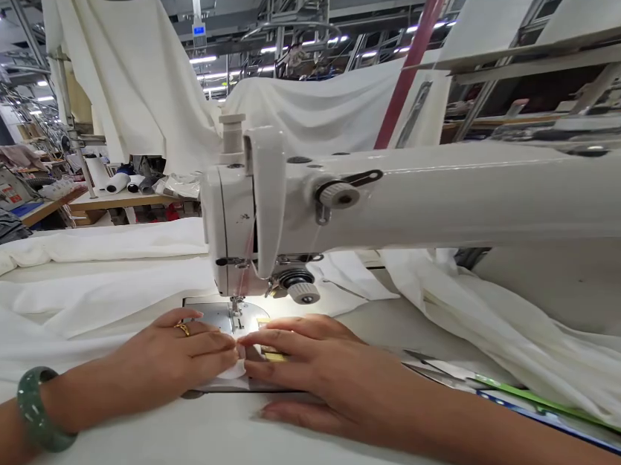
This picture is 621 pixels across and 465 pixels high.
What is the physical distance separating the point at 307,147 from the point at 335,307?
65.3 centimetres

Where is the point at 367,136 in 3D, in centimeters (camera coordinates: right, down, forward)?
(14.0, -36.7, 84.9)

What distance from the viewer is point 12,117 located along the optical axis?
248.2 centimetres

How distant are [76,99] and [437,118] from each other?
101.9 centimetres

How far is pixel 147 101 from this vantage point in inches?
22.12

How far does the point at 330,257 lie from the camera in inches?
16.20

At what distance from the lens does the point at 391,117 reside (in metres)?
0.660

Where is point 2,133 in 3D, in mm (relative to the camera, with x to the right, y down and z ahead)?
(-1118, -553, 512)

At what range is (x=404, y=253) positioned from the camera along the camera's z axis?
0.368 m

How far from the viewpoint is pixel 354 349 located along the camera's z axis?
0.689ft

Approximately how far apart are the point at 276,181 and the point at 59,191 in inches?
41.11

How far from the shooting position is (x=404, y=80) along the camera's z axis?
2.045ft

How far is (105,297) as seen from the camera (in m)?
0.202

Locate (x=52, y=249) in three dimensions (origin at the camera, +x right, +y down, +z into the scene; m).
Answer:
(-0.427, 0.037, 0.266)

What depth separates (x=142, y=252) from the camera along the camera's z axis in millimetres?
325
